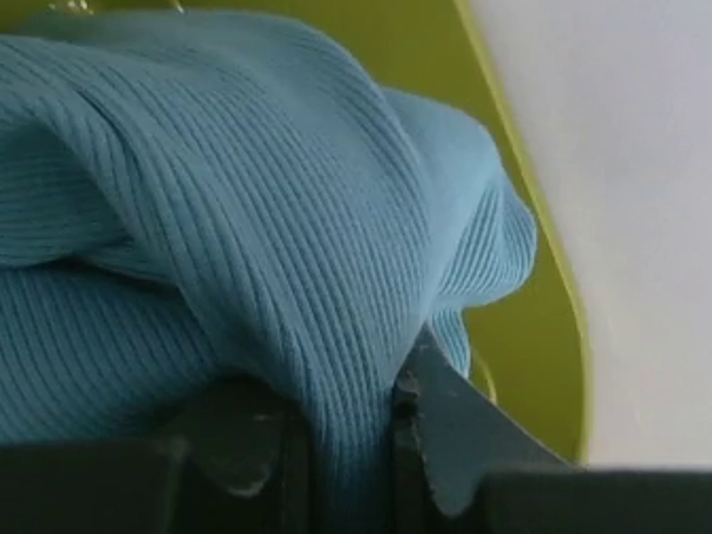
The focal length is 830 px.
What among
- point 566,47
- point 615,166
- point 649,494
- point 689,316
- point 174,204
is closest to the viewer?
point 649,494

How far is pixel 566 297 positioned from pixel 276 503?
0.797 ft

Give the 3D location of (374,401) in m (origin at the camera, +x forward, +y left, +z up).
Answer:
(0.098, -0.002, -0.016)

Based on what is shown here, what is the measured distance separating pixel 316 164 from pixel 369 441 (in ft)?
0.12

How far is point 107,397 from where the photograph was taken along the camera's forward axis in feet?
0.36

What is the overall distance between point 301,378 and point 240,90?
4.1cm

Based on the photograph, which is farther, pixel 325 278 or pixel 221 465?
pixel 325 278

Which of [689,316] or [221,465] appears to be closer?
[221,465]

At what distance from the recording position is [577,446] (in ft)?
1.07

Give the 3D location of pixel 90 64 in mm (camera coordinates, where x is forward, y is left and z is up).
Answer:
(111, 36, 28)

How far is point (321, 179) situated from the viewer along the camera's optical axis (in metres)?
0.11

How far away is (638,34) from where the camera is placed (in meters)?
0.24

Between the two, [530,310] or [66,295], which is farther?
[530,310]

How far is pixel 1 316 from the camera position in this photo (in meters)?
0.12

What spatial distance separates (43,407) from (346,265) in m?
0.05

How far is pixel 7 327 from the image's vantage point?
0.11m

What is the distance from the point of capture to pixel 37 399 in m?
0.11

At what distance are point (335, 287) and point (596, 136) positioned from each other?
0.19 m

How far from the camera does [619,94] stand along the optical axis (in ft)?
0.83

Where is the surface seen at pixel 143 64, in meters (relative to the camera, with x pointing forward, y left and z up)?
(0.113, 0.029, 0.028)

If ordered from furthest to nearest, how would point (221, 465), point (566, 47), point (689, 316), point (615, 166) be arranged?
point (689, 316)
point (615, 166)
point (566, 47)
point (221, 465)

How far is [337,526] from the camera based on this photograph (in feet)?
0.31
